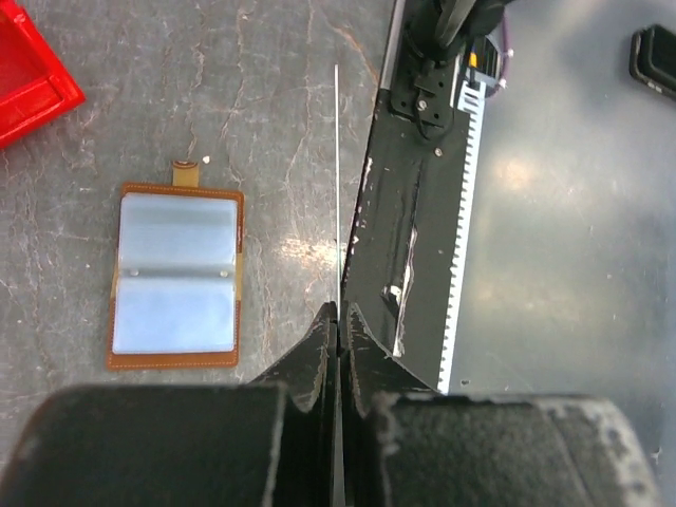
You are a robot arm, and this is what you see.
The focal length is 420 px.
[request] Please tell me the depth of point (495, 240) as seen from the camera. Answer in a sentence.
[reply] Point (495, 240) lies at roughly 18.3 inches from the camera.
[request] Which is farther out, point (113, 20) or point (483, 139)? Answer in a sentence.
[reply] Measured from the camera, the farther of point (113, 20) and point (483, 139) is point (483, 139).
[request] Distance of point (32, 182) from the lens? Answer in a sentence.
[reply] Looking through the camera, point (32, 182) is about 13.3 inches away.
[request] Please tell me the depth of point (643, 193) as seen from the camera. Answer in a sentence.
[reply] Looking through the camera, point (643, 193) is about 21.5 inches away.
